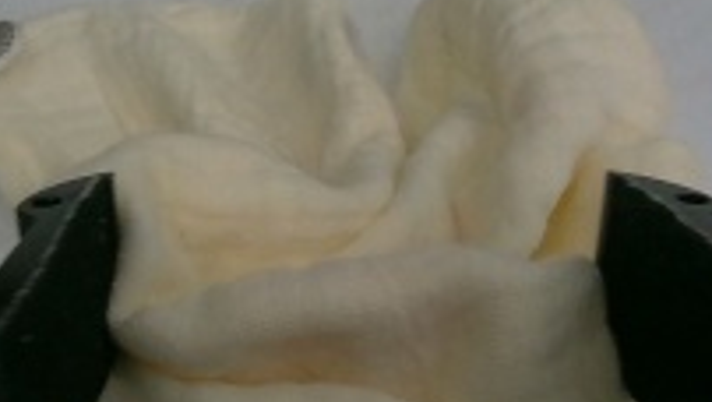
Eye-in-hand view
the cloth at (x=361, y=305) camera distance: 10 cm.
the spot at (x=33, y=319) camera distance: 7 cm.
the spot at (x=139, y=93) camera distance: 17 cm.
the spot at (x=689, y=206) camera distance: 9 cm.
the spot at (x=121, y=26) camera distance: 17 cm.
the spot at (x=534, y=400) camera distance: 10 cm.
